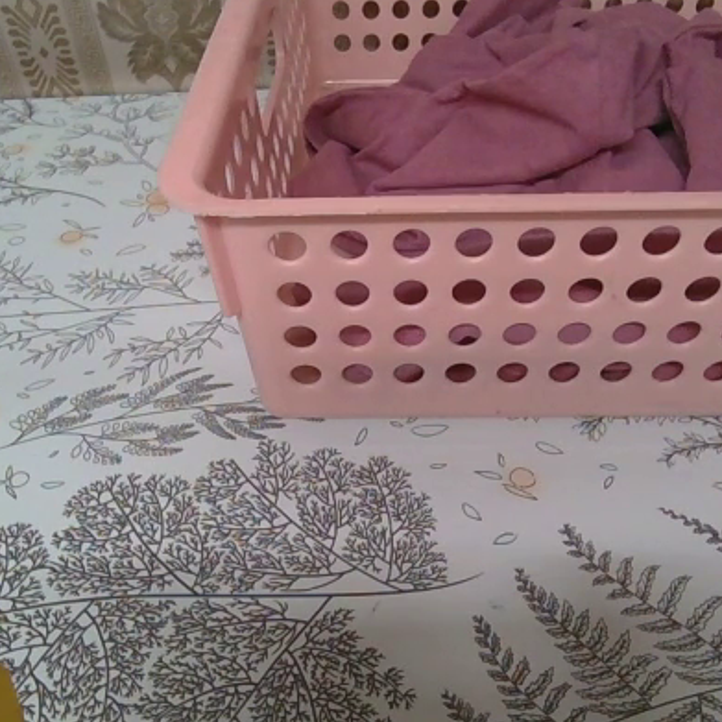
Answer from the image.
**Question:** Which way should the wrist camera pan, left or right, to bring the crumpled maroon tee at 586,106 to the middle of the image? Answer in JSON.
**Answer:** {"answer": "right"}

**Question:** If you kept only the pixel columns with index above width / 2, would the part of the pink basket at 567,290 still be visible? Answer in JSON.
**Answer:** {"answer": "yes"}

